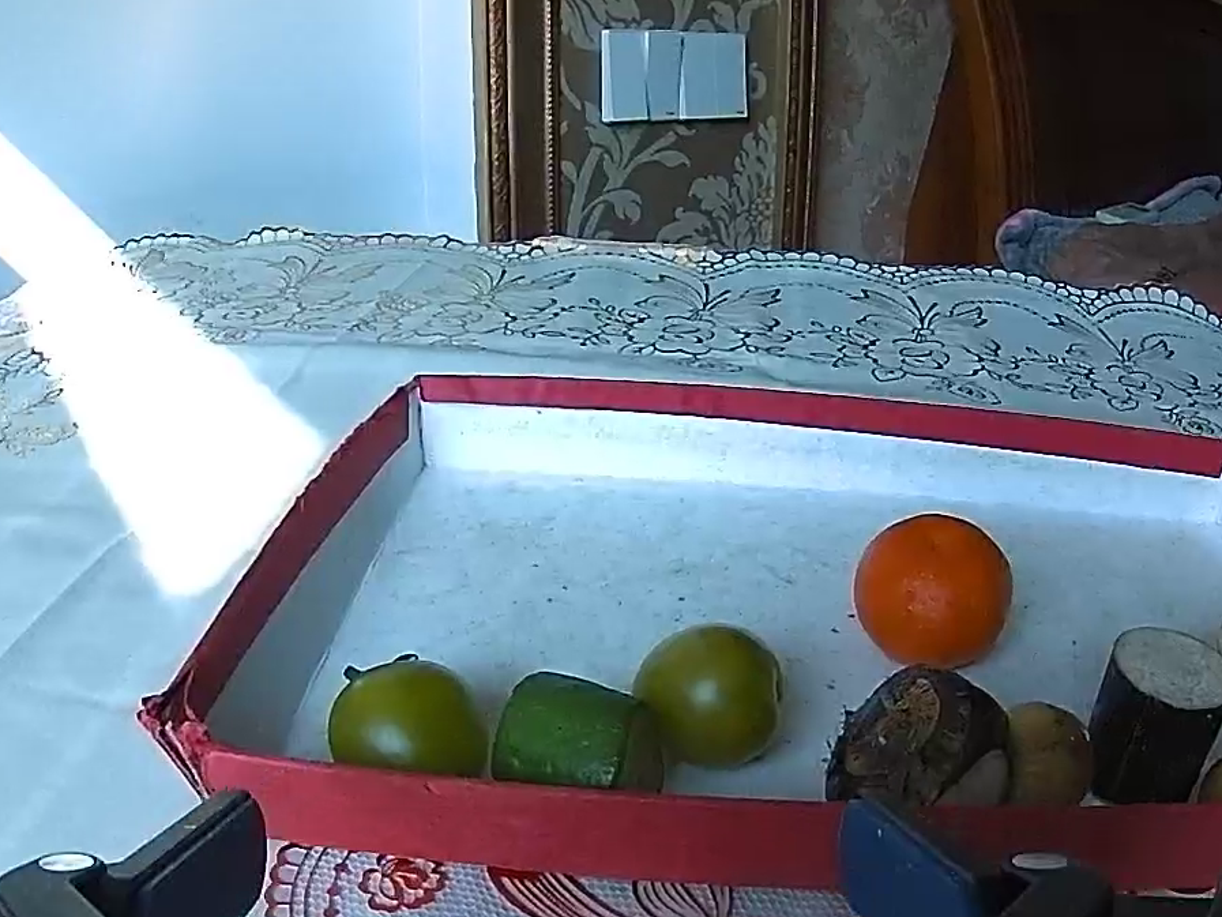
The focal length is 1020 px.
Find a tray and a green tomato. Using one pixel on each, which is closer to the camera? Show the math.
Tray: pixel (493, 527), depth ≈ 33.0 cm
Green tomato: pixel (713, 687), depth ≈ 22.0 cm
Compare the depths: 22.0 < 33.0
Closer: green tomato
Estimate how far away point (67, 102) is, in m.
0.703
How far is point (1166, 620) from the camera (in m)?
0.280
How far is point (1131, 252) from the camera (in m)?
1.007
